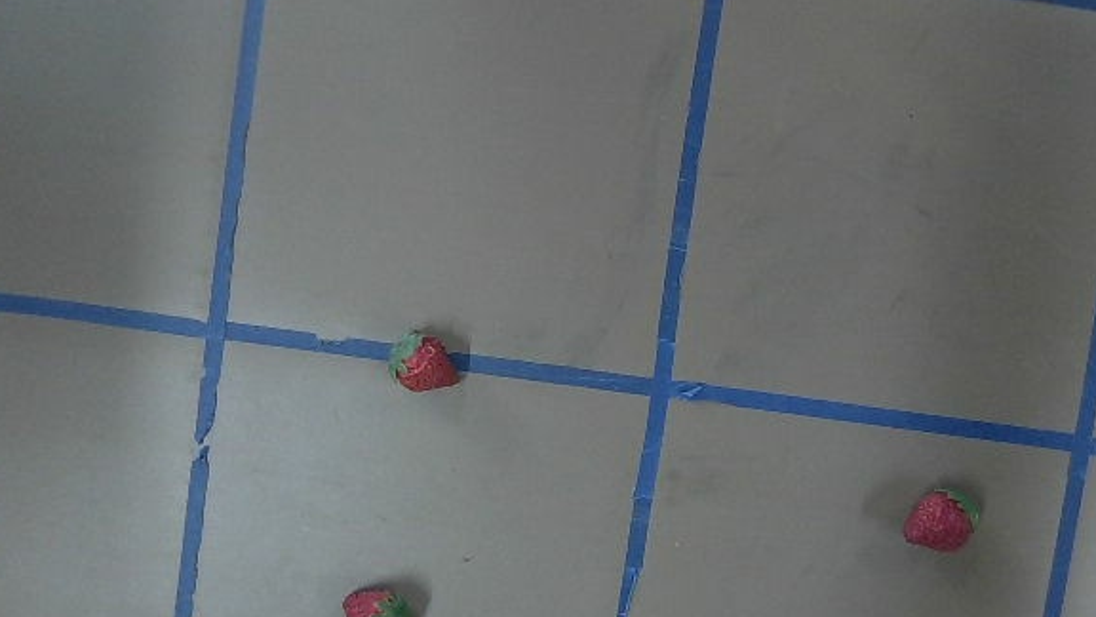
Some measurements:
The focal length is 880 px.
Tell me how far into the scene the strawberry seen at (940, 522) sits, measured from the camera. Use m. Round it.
0.47 meters
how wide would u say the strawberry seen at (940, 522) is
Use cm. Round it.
3 centimeters
